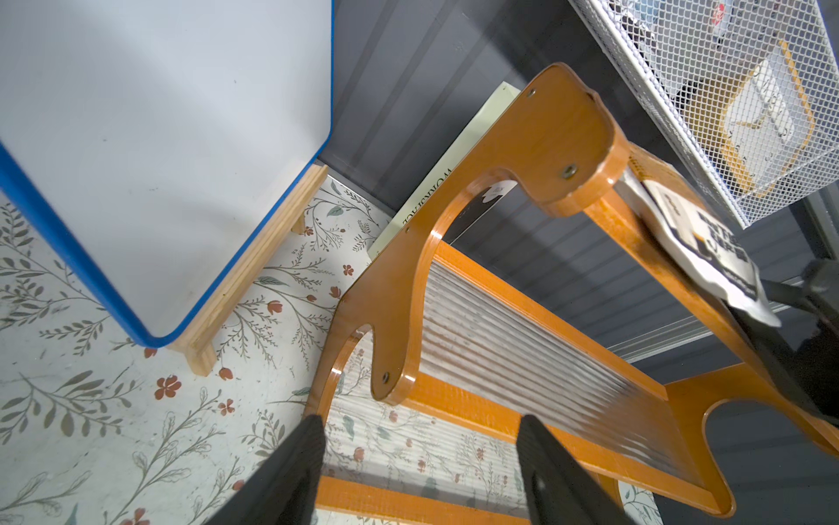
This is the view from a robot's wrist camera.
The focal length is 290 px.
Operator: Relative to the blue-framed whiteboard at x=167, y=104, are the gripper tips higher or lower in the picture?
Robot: lower
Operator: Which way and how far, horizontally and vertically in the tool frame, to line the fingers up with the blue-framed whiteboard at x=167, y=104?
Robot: 12.3 cm to the left and 8.7 cm up
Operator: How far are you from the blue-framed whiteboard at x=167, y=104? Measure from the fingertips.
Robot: 18.0 cm
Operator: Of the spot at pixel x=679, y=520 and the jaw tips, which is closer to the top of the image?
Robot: the jaw tips
